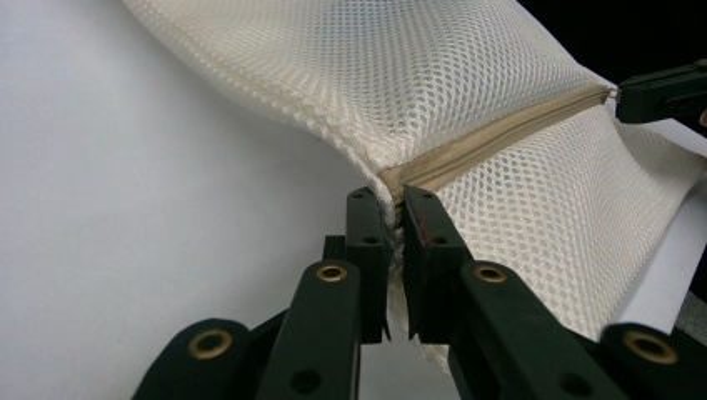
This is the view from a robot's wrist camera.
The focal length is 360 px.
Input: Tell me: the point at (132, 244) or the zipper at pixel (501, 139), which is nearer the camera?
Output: The point at (132, 244) is nearer.
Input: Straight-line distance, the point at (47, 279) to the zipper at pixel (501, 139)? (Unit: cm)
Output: Best guess: 18.1 cm.
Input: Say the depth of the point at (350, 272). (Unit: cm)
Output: Approximately 7.2 cm.
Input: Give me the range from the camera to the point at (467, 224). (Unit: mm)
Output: The point at (467, 224) sits about 125 mm away.
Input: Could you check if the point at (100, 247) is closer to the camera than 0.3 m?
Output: yes
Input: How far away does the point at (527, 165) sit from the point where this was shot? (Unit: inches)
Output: 6.3 in from the camera.
